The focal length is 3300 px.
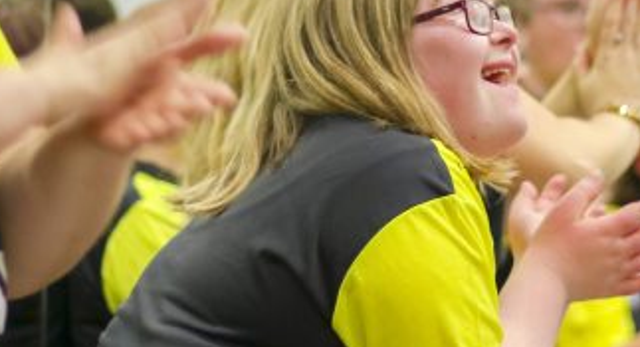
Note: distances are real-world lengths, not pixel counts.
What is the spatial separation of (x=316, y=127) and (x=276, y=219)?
0.18 meters

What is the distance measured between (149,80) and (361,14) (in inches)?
35.0

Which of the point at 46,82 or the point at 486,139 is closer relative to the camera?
the point at 46,82

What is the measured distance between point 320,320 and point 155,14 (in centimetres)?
56

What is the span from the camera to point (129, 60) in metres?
1.94

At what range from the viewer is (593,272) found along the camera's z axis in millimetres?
2753

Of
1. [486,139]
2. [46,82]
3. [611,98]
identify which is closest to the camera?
[46,82]

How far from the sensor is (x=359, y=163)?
257cm

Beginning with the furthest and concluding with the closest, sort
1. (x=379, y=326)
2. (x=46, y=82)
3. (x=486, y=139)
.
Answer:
(x=486, y=139), (x=379, y=326), (x=46, y=82)

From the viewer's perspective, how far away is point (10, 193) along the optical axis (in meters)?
2.18

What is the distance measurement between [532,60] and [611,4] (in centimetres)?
227

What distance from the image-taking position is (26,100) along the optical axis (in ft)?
6.05

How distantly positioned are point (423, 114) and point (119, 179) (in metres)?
0.59

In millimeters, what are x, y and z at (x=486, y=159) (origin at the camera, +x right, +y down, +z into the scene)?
(149, -12, 2953)

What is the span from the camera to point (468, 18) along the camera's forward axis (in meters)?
2.89

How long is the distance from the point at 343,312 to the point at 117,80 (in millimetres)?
605

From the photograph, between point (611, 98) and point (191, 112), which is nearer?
point (191, 112)

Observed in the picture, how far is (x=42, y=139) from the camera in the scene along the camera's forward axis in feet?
7.06

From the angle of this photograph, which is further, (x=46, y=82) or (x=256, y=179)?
(x=256, y=179)

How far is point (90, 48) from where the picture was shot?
194 centimetres

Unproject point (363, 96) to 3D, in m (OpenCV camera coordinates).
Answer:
(0.04, -0.06, 2.73)

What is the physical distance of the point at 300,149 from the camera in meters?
2.69

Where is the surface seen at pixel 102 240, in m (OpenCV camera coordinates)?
(-0.24, 0.08, 3.71)
